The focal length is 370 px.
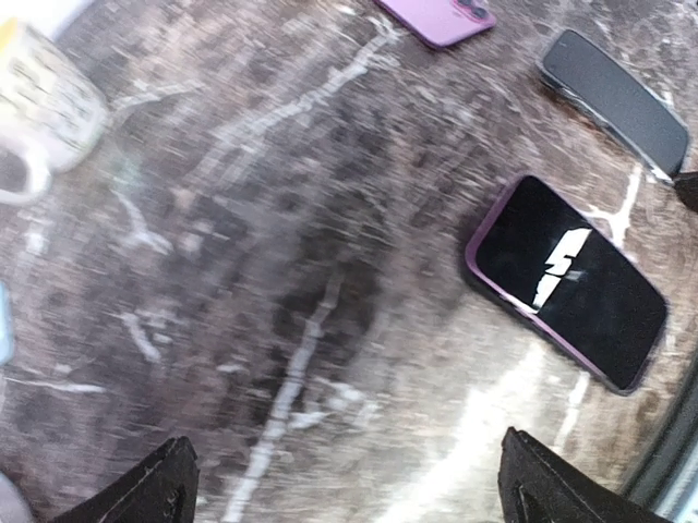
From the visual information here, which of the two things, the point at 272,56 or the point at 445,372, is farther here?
the point at 272,56

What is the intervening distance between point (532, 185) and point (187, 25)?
31.4cm

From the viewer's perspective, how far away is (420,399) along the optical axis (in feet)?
0.657

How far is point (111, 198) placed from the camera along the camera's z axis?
24.3 centimetres

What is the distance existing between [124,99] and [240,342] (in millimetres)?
229

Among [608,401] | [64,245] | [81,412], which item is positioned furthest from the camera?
[64,245]

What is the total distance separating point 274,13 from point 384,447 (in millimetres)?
335

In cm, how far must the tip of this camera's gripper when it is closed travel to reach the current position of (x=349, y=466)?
12.2

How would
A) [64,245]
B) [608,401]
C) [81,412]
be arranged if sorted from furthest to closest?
[64,245] > [81,412] > [608,401]

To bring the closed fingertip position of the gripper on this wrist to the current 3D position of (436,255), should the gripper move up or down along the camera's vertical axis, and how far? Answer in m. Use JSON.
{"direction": "up", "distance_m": 0.059}

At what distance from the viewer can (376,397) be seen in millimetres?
203

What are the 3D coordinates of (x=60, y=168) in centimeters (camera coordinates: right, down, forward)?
(-23.3, -7.9, 24.5)

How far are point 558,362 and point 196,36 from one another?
372 millimetres

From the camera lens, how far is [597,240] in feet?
0.621

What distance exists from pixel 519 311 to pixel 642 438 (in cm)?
14.3

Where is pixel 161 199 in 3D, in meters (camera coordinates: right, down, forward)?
(-0.124, -0.044, 0.238)

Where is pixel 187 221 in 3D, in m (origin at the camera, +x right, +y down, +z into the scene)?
(-0.101, -0.027, 0.233)

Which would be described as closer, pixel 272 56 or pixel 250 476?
pixel 250 476

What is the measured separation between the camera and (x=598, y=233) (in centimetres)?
19.0

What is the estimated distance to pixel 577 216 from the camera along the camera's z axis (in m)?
0.192

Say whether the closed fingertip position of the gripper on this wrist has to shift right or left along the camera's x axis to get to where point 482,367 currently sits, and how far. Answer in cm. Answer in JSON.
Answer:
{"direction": "right", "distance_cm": 8.0}

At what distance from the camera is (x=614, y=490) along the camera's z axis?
173mm

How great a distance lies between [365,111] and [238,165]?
0.304 ft

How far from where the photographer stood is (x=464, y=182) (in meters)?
0.223

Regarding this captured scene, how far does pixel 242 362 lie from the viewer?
8.36 inches

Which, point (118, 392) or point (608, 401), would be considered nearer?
point (608, 401)

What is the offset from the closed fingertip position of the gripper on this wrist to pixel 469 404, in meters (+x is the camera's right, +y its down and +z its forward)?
(0.072, 0.028, 0.105)
